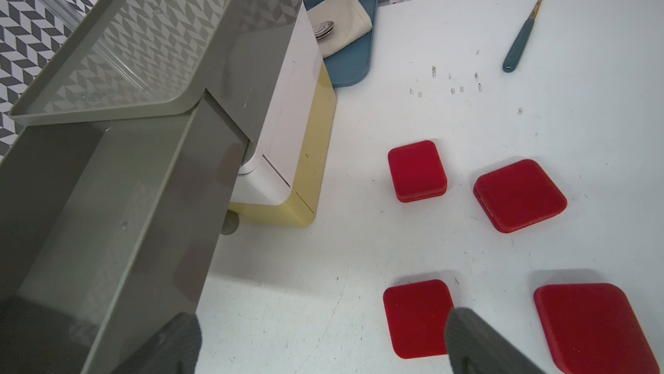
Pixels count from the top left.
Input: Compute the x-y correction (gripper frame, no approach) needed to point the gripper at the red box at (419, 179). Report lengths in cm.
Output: It's 12.2 centimeters to the right and 5.2 centimeters down in the gripper's frame.
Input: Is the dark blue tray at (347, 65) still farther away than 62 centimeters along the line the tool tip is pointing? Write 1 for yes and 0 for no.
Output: 0
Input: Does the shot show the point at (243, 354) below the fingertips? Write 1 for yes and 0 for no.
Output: 1.
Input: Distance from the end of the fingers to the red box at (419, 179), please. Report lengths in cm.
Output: approx 23.5 centimeters
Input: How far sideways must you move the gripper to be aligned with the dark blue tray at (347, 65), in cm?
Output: 6.5 centimeters to the right, approximately.
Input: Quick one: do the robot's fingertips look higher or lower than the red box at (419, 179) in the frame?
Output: In the frame, the robot's fingertips appear lower than the red box at (419, 179).
